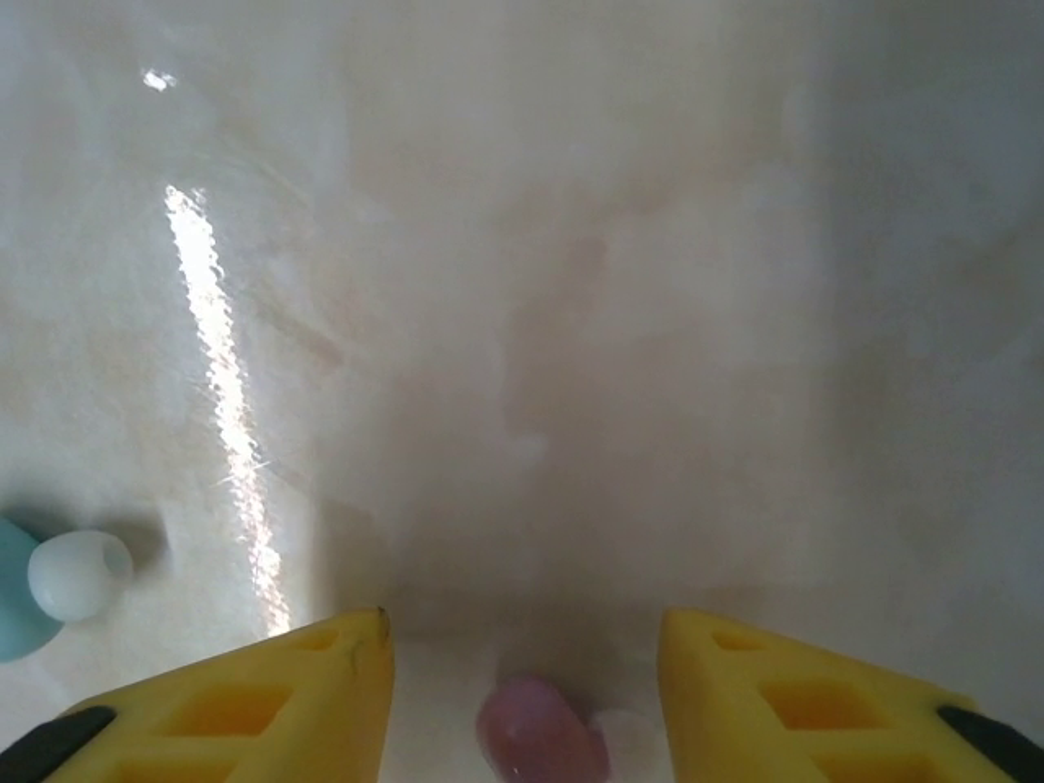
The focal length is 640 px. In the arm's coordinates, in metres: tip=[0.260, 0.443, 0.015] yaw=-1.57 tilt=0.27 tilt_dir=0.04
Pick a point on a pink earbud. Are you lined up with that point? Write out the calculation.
Pink earbud: pixel (542, 736)
Where the gripper would land: (526, 628)
Error right in the image ≈ 0.002 m
Error up in the image ≈ -0.011 m
Image right, in the arm's axes = (cos(yaw), sin(yaw)) = (cos(-1.57), sin(-1.57)) = (0.001, -1.000)
Image up, in the arm's axes = (-sin(yaw), cos(yaw)) = (1.000, 0.001)
Move = error right × image right + error up × image up = 0.002 × (0.001, -1.000) + (-0.011) × (1.000, 0.001) = (-0.011, -0.002) m
Target = tip + move = (0.260, 0.443) + (-0.011, -0.002) = (0.249, 0.441) m
Distance to move = √((-0.011)² + (-0.002)²) = 0.011 m
Lined up (within 0.02 m)? 0.011 < 0.02, so yes
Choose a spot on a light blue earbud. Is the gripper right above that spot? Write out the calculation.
Light blue earbud: pixel (74, 575)
Where the gripper would land: (526, 628)
Error right in the image ≈ -0.062 m
Error up in the image ≈ 0.013 m
Image right, in the arm's axes = (cos(yaw), sin(yaw)) = (cos(-1.57), sin(-1.57)) = (0.001, -1.000)
Image up, in the arm's axes = (-sin(yaw), cos(yaw)) = (1.000, 0.001)
Move = error right × image right + error up × image up = -0.062 × (0.001, -1.000) + 0.013 × (1.000, 0.001) = (0.013, 0.062) m
Target = tip + move = (0.260, 0.443) + (0.013, 0.062) = (0.273, 0.505) m
Distance to move = √(0.013² + 0.062²) = 0.063 m
Lined up (within 0.02 m)? 0.063 ≥ 0.02, so no
